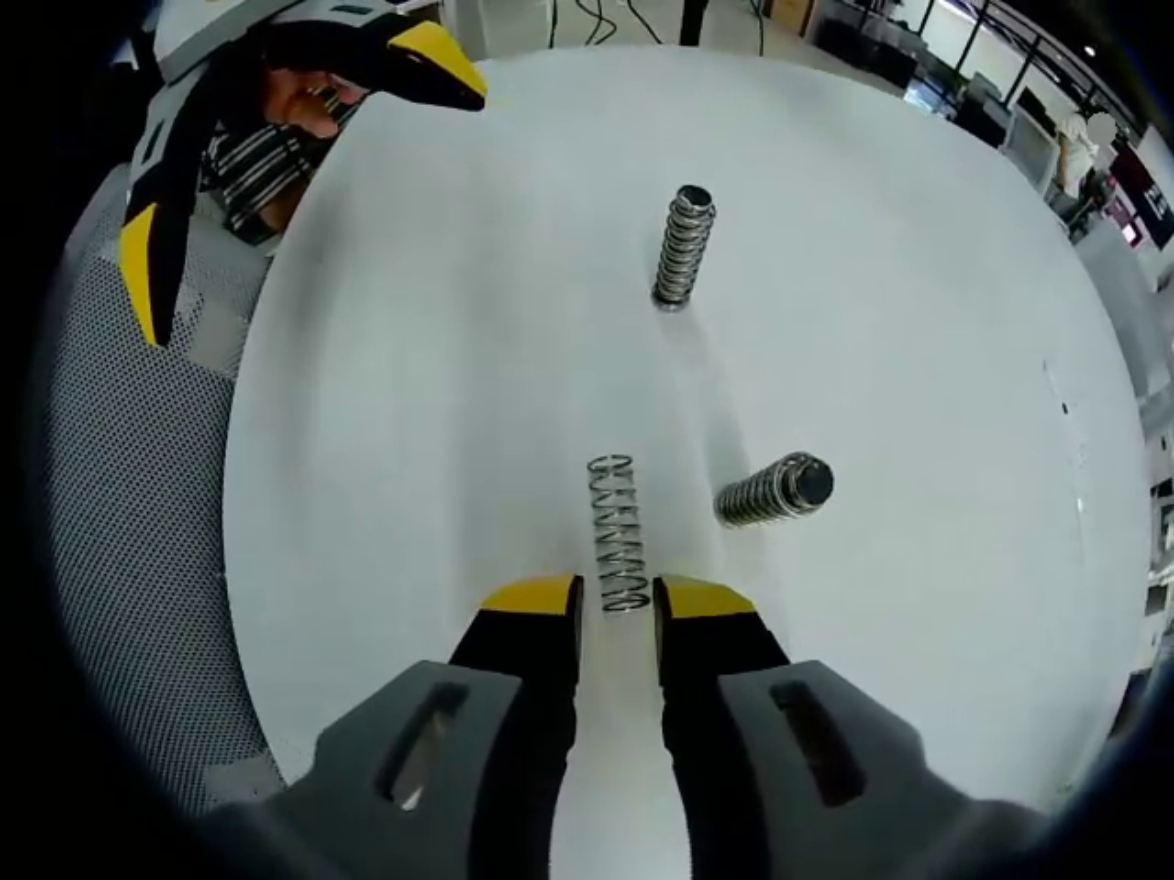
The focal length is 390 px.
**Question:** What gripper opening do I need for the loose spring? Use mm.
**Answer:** 15 mm.

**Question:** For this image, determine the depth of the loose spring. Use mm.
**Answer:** 126 mm.

